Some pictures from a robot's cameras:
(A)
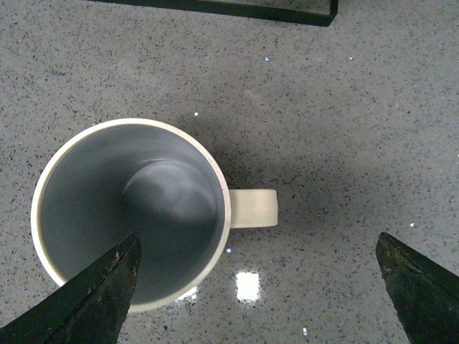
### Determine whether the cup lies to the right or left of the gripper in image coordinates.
Left.

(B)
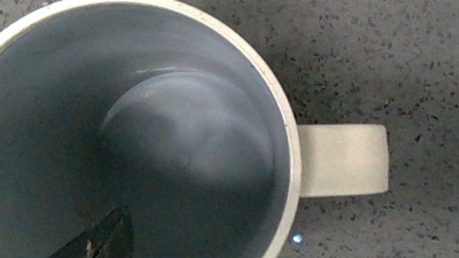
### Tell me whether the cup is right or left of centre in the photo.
Left.

